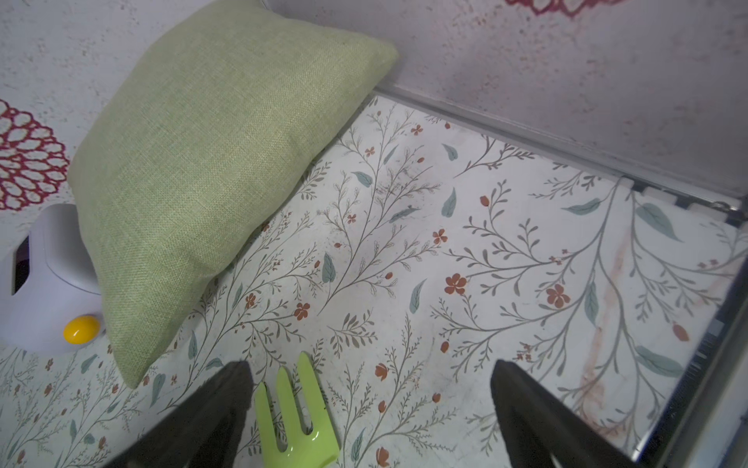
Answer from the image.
- Distance between end-effector fingertips and the green rake, in inches?
= 7.4
